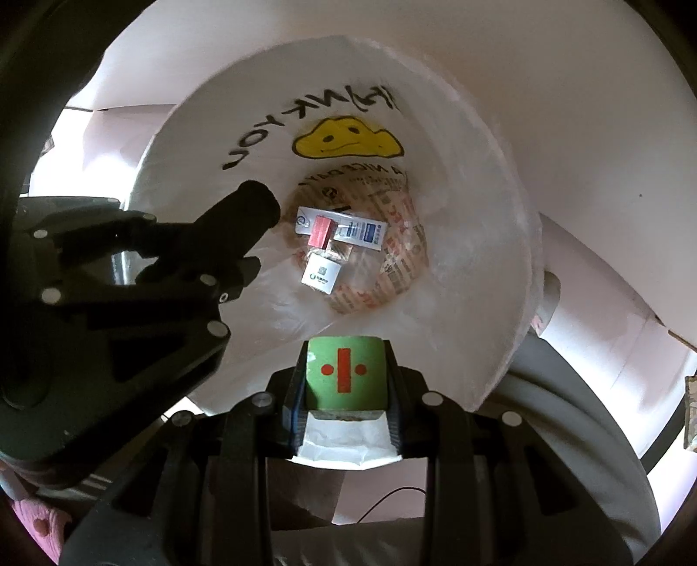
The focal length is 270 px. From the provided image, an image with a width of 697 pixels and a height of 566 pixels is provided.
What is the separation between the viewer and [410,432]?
69 mm

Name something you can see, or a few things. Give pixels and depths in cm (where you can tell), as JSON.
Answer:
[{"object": "small red box", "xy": [321, 230], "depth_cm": 33.0}, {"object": "green block", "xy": [346, 375], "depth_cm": 9.1}, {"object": "thin black cable", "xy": [392, 494]}, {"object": "cylinder", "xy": [257, 209], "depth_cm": 12.9}, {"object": "small white box", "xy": [321, 274], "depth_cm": 34.8}]

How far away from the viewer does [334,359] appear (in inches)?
3.73

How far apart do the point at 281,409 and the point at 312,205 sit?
0.32 m

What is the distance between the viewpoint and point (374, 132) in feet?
0.62

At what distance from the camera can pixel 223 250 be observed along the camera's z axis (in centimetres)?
11.3

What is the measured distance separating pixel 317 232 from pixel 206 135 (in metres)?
0.20

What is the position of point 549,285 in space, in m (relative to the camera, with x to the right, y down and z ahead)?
(0.303, 0.000, 0.312)

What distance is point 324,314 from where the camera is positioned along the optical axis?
34.8 centimetres

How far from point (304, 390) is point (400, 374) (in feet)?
0.11

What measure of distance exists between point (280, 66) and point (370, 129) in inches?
3.84

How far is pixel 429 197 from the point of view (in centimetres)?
20.7

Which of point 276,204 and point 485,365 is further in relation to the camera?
point 276,204

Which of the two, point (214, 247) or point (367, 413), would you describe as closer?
point (367, 413)

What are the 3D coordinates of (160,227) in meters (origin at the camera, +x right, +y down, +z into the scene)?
(-0.091, -0.028, 0.106)

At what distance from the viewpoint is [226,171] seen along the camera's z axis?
0.20 metres

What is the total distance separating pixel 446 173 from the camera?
0.453 feet

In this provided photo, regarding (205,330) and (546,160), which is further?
(546,160)
